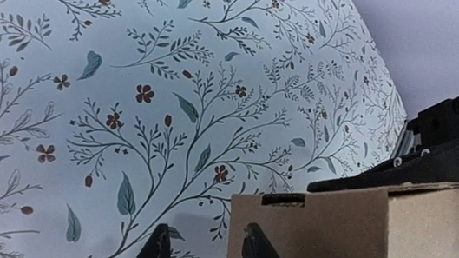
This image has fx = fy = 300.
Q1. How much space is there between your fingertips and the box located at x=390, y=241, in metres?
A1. Looks like 0.059 m.

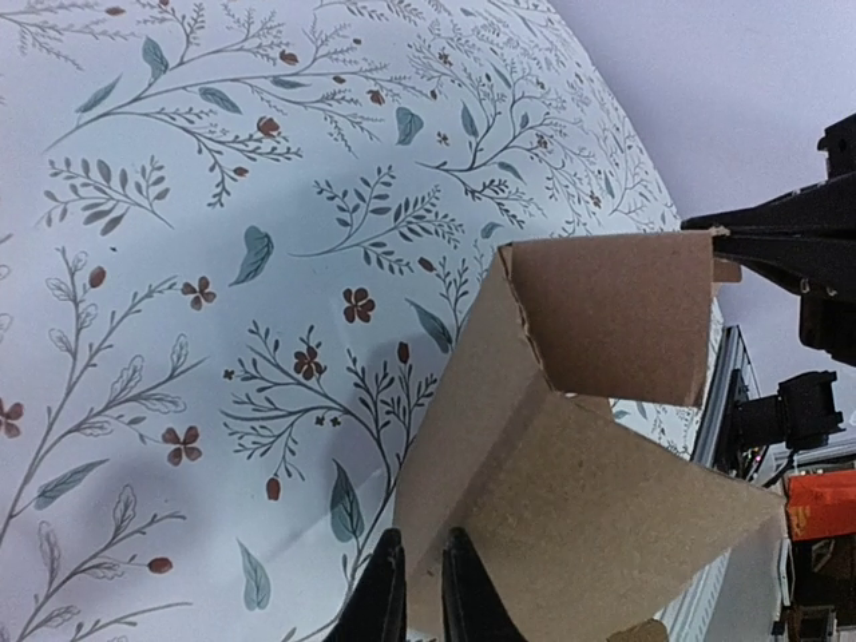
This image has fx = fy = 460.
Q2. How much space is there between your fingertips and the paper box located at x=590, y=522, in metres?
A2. Looks like 0.037 m.

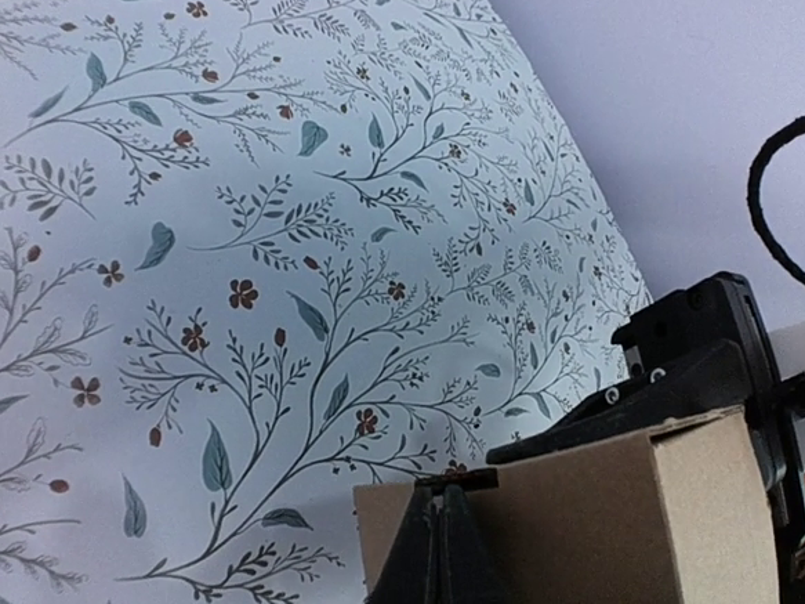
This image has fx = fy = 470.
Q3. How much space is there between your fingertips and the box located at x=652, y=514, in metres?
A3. Looks like 0.046 m.

